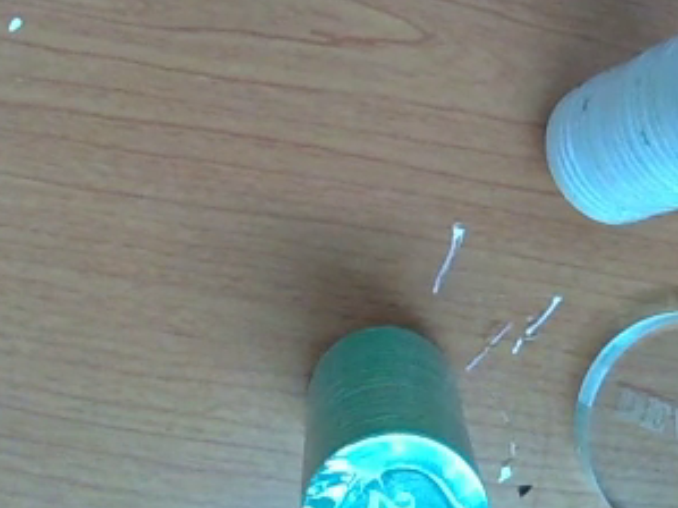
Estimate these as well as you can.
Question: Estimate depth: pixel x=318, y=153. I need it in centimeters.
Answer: 23.3 cm

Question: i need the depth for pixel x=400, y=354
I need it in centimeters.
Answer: 21.8 cm

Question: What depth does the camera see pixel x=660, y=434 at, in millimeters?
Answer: 247 mm

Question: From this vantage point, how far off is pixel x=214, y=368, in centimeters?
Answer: 23.6 cm

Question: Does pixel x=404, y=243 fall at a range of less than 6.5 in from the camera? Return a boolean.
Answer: False

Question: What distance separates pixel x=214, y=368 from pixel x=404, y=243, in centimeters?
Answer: 6.0 cm

